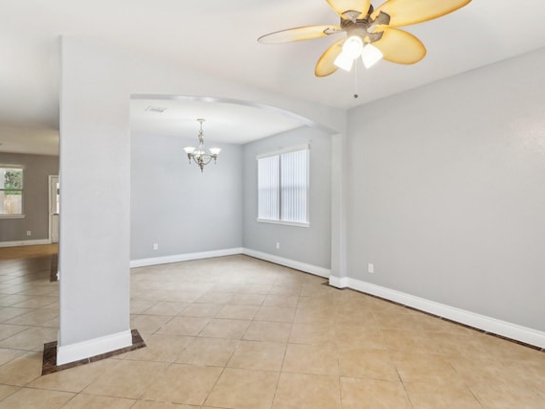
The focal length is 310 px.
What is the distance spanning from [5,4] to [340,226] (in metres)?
3.99

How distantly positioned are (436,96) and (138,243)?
17.6 ft

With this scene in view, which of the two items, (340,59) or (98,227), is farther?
(98,227)

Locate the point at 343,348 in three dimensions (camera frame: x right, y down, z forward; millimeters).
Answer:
(620, 1253, 2679)

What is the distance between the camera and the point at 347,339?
2841mm

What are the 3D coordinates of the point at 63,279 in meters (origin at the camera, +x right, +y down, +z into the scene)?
(-1.63, 0.58, 2.47)

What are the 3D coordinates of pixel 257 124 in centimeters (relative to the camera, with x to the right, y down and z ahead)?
(-26, -137, 529)

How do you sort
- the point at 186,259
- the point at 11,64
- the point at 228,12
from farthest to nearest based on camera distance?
the point at 186,259
the point at 11,64
the point at 228,12

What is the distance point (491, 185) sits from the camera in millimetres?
2935

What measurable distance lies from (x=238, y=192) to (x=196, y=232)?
1324 mm

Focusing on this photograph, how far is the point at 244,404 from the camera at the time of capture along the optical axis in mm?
1961

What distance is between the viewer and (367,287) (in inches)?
164

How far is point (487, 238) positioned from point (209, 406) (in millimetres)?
2866

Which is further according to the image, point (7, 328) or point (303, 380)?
point (7, 328)

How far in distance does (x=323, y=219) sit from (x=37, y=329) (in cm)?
387

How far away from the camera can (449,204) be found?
10.7ft

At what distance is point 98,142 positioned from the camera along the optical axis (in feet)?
8.57

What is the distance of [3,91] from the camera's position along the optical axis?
3.87 meters

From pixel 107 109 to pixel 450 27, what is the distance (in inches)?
111

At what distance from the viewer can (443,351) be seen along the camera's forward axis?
2591mm

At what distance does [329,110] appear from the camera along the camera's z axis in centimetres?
425

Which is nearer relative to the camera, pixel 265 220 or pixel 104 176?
pixel 104 176

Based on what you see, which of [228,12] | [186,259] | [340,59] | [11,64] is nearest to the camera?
[340,59]
